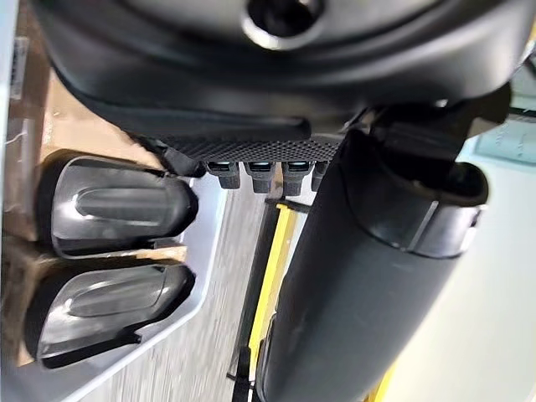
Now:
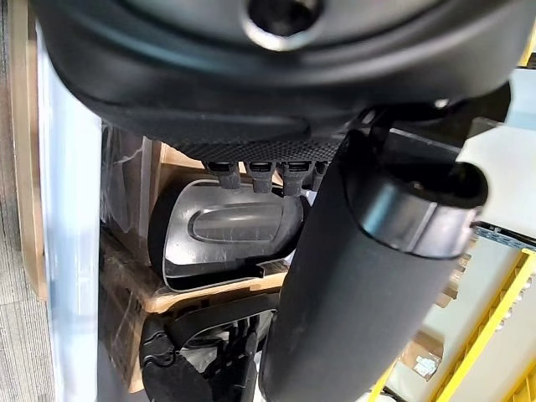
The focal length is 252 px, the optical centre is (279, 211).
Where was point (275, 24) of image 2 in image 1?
on the gripper
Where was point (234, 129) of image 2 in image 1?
on the gripper
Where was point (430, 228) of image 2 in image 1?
on the gripper
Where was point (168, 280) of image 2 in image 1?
[58, 248]
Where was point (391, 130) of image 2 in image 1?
on the gripper
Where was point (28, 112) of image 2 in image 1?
out of view
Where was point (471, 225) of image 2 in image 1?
on the gripper
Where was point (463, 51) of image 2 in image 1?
on the gripper
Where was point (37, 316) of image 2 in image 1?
out of view
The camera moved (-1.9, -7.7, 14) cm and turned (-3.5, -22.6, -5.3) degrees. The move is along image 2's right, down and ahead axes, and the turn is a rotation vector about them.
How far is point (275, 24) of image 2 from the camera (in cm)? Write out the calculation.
Same point in image 1: it moves with the camera, so can't triangulate
Depth ≈ 4.1 cm
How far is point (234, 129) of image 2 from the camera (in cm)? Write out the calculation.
Same point in image 1: it moves with the camera, so can't triangulate
Depth ≈ 6.0 cm
